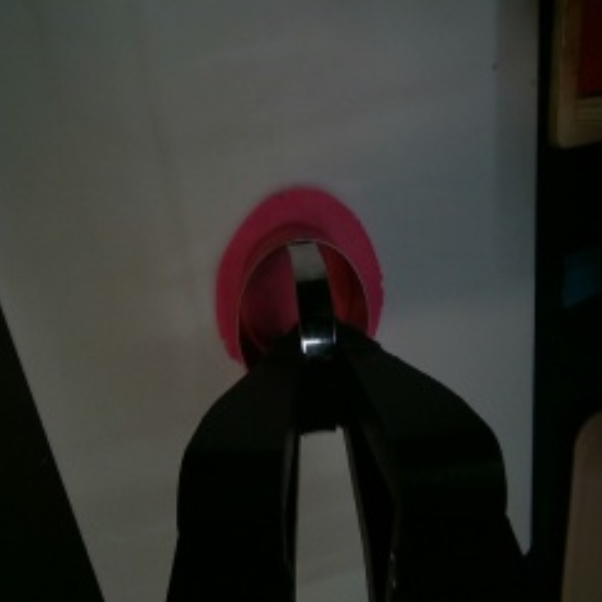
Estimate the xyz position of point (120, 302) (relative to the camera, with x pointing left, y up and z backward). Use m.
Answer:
(0.090, 0.000, -0.191)

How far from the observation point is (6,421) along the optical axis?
19.7 cm

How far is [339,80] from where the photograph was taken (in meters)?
0.182

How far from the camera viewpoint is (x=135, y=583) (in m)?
0.234

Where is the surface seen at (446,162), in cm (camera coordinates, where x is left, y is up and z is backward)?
(-7.5, 5.3, -20.1)

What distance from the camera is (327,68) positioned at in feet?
0.590

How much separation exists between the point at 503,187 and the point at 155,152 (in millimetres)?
179

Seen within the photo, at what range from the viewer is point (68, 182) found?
174 mm

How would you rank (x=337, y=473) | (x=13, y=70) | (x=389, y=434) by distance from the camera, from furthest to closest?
1. (x=337, y=473)
2. (x=13, y=70)
3. (x=389, y=434)

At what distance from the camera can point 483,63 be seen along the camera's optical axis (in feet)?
0.627

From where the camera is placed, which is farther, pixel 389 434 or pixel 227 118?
pixel 227 118

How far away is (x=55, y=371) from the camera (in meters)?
0.195

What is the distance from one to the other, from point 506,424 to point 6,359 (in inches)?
11.25

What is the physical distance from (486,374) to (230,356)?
0.505 ft

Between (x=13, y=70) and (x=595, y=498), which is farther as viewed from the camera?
(x=595, y=498)

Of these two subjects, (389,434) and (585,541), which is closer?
(389,434)

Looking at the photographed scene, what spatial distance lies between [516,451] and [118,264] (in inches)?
10.05

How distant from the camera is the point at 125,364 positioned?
19.9 cm

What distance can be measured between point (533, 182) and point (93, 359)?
0.244 m

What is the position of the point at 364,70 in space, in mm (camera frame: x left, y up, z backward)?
(-30, 82, -183)

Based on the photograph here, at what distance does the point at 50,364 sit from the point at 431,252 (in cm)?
20.3

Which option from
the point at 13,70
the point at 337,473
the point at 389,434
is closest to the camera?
the point at 389,434

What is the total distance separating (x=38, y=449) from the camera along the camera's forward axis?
0.668 feet
